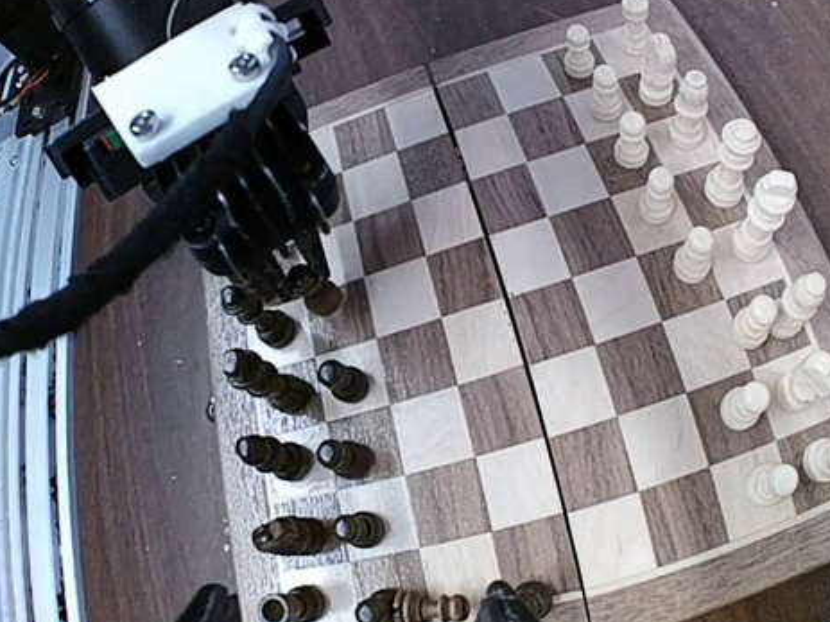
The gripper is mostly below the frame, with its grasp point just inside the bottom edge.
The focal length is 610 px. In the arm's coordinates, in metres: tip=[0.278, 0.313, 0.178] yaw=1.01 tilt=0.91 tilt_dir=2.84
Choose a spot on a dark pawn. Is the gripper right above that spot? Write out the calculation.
Dark pawn: pixel (348, 384)
Where the gripper would land: (469, 579)
Offset right in the picture ≈ -0.042 m
Offset up in the picture ≈ 0.080 m
Picture right, in the arm's axes = (cos(yaw), sin(yaw)) = (cos(1.01), sin(1.01)) = (0.532, 0.847)
Picture up, in the arm's axes = (-sin(yaw), cos(yaw)) = (-0.847, 0.532)
Move = offset right × picture right + offset up × picture up = -0.042 × (0.532, 0.847) + 0.080 × (-0.847, 0.532) = (-0.090, 0.007) m
New position = tip + move = (0.278, 0.313) + (-0.090, 0.007) = (0.188, 0.320) m
Distance to move = √((-0.090)² + 0.007²) = 0.090 m
Lined up (within 0.02 m)? 0.090 ≥ 0.02, so no
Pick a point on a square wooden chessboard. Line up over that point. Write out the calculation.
Square wooden chessboard: pixel (553, 375)
Where the gripper would land: (469, 579)
Offset right in the picture ≈ 0.039 m
Offset up in the picture ≈ 0.077 m
Picture right, in the arm's axes = (cos(yaw), sin(yaw)) = (cos(1.01), sin(1.01)) = (0.532, 0.847)
Picture up, in the arm's axes = (-sin(yaw), cos(yaw)) = (-0.847, 0.532)
Move = offset right × picture right + offset up × picture up = 0.039 × (0.532, 0.847) + 0.077 × (-0.847, 0.532) = (-0.044, 0.074) m
New position = tip + move = (0.278, 0.313) + (-0.044, 0.074) = (0.234, 0.387) m
Distance to move = √((-0.044)² + 0.074²) = 0.086 m
Already lined up (within 0.02 m)? 0.086 ≥ 0.02, so no
